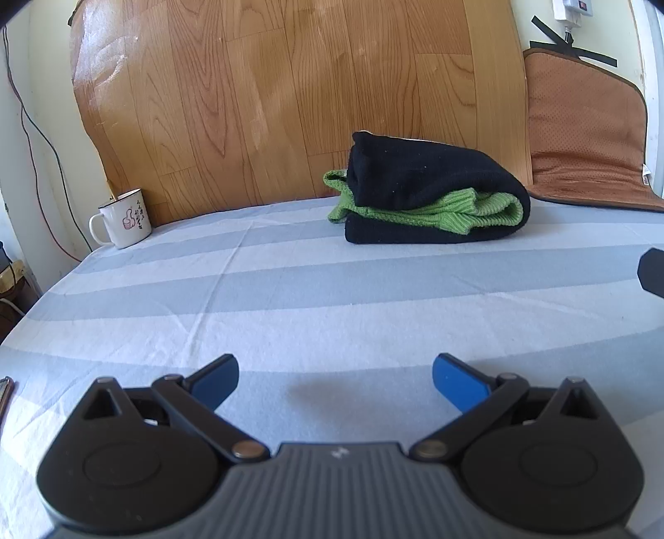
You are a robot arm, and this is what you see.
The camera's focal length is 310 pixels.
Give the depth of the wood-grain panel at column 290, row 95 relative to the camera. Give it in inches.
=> about 15 in
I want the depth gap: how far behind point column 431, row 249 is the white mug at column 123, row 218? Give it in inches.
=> about 6 in
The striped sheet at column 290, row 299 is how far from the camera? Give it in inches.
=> about 9 in
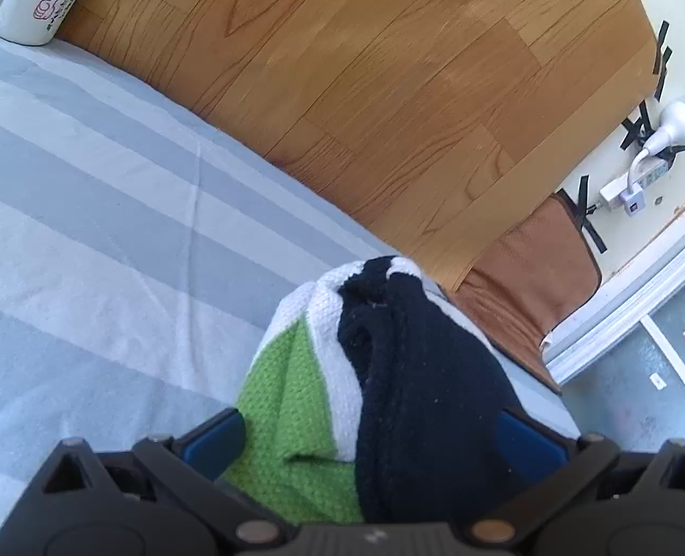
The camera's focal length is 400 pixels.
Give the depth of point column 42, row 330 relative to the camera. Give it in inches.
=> about 5 in
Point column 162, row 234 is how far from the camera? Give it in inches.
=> about 9 in
